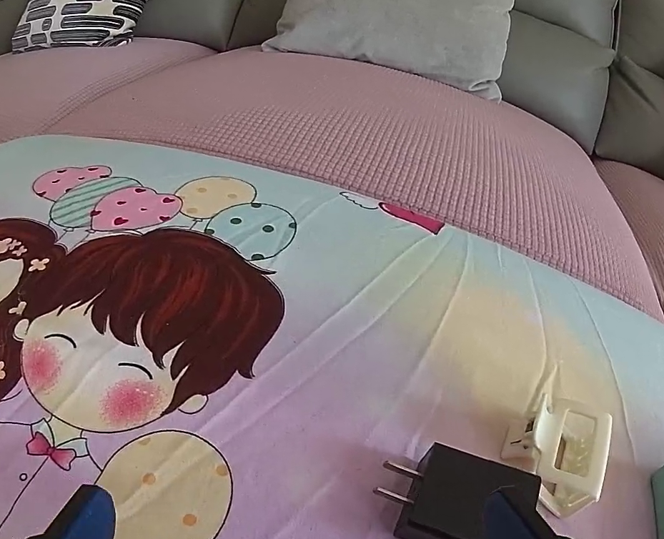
Estimate the distance that separates the black plug adapter near (454, 508) and the pink cover near (334, 144). (in inches)
14.0

How far back from the lens is the black plug adapter near (454, 508)? (in inches)
5.5

Please determine how far apart the spot at (544, 124) and the spot at (628, 362) are. (in inches)
23.2

Nearer to camera: the spot at (544, 124), or the pink cover near (334, 144)?
pink cover near (334, 144)

Distance of the spot at (597, 393) from the lens? (in inches)
8.8

How much distance lies between the spot at (549, 450) and the spot at (507, 85), point to point? (in inches)
29.3

Which is nearer to the camera, would you say: the spot at (534, 246) or the spot at (549, 450)?
spot at (549, 450)

Estimate depth: the spot at (406, 130). (in inches)
18.7

